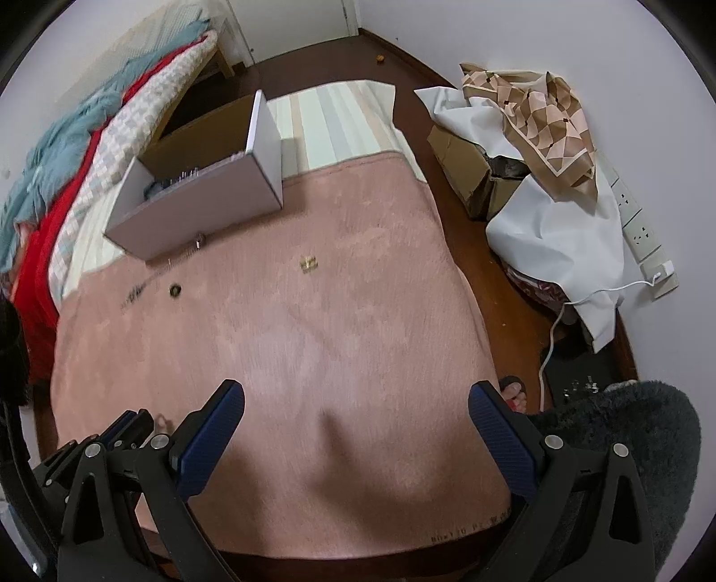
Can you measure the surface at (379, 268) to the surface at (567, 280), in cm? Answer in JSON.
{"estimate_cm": 44.6}
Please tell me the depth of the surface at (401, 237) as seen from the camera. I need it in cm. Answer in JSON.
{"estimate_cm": 20.7}
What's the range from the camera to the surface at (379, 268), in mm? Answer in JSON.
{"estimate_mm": 201}
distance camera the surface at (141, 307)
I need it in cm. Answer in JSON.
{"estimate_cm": 22.6}
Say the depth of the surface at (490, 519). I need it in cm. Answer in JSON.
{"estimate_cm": 12.8}
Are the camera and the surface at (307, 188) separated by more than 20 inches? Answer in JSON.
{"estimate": false}
